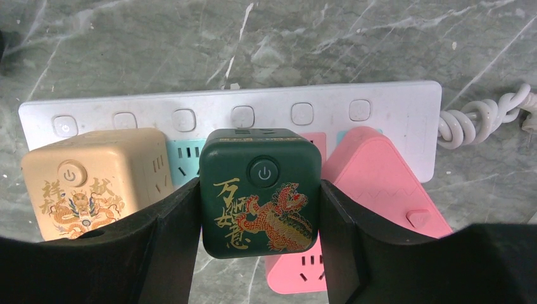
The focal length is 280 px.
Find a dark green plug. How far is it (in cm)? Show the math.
Location: (259, 163)
Endpoints: (201, 193), (319, 193)
Apparent size = 319 − 201 = 118 px
Physical size ≈ 5.4 cm
Distance = focal length × physical size ÷ apparent size = 280 × 5.4 ÷ 118 = 12.8 cm
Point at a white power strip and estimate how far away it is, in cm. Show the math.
Location: (394, 107)
Endpoints: (51, 100), (437, 132)
Apparent size = √((437 − 51)² + (132 − 100)²) = 387 px
Physical size ≈ 27.8 cm
Distance = focal length × physical size ÷ apparent size = 280 × 27.8 ÷ 387 = 20.1 cm
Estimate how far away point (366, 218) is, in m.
0.089
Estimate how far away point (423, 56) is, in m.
0.219
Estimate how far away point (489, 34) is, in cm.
21.7
